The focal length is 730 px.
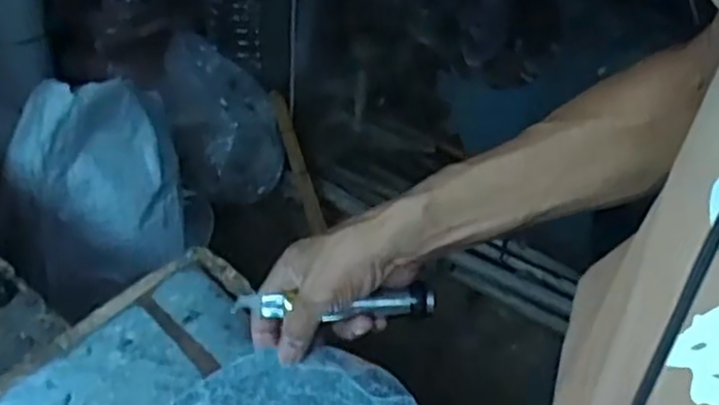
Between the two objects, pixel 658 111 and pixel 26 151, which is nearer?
pixel 658 111

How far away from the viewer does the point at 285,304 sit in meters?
0.53

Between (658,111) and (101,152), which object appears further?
(101,152)

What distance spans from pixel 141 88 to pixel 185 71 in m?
0.24

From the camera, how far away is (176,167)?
56.05 inches

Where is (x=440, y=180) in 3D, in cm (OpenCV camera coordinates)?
(5.4, -1.5, 47.5)

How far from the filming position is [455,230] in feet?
1.59

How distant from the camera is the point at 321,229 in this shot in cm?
185.9

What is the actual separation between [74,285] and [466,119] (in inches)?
38.22

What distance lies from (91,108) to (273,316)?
866mm

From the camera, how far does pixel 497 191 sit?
0.47 m

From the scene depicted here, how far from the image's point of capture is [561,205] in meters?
0.47

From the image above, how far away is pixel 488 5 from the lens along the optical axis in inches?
63.97

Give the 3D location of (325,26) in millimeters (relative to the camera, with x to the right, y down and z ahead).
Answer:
(-75, -442, 1863)

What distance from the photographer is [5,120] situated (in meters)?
1.71

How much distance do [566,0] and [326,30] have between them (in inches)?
24.68

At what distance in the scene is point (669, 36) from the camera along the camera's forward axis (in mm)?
1416

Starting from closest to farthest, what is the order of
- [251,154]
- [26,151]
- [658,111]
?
[658,111], [26,151], [251,154]

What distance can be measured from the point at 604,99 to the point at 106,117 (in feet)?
3.41

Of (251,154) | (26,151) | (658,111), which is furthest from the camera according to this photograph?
(251,154)

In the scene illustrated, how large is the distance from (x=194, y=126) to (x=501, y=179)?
4.687 feet

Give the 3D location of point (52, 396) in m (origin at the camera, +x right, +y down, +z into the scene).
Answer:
(-0.213, 0.137, 0.556)
